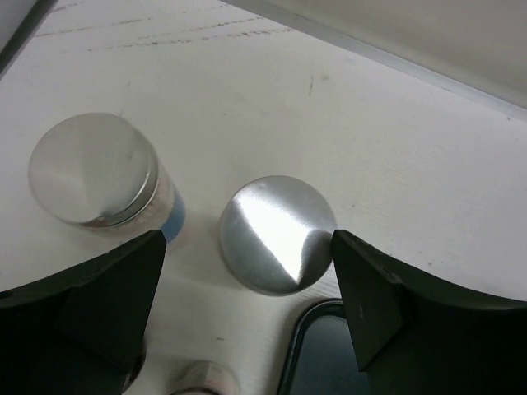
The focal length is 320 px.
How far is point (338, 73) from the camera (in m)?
0.35
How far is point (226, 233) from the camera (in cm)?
14.4
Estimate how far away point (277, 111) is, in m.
0.34
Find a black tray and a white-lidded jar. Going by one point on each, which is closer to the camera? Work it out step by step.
Black tray: pixel (321, 364), depth ≈ 27.9 cm
White-lidded jar: pixel (100, 178), depth ≈ 15.1 cm
Compare the depths: 15.1 < 27.9
Closer: white-lidded jar
